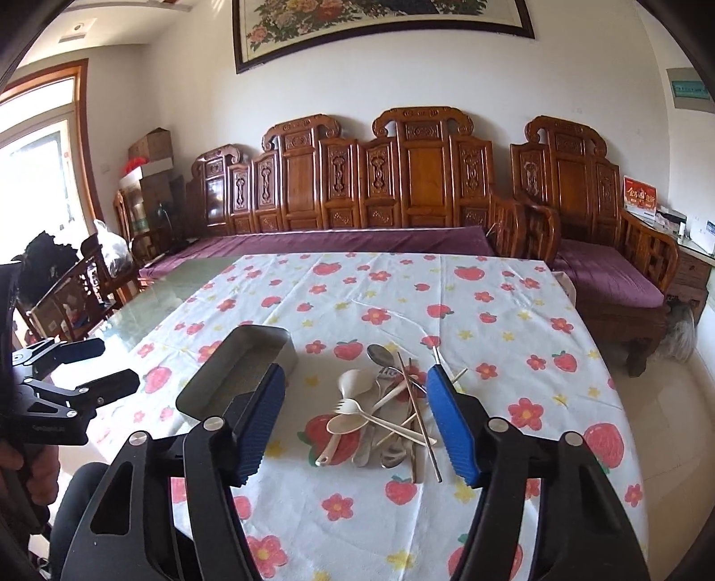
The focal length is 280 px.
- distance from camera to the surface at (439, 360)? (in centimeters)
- Close to 42.0 centimeters.
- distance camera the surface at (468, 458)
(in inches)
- The depth is 2.7 inches.
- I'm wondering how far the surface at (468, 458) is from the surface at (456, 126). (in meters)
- They're about 1.474 meters apart.
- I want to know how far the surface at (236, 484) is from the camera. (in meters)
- Maybe 0.064 meters.
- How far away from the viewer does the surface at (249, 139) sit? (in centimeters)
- Depth: 148.5 centimeters.
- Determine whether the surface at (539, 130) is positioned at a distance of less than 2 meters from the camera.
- Yes
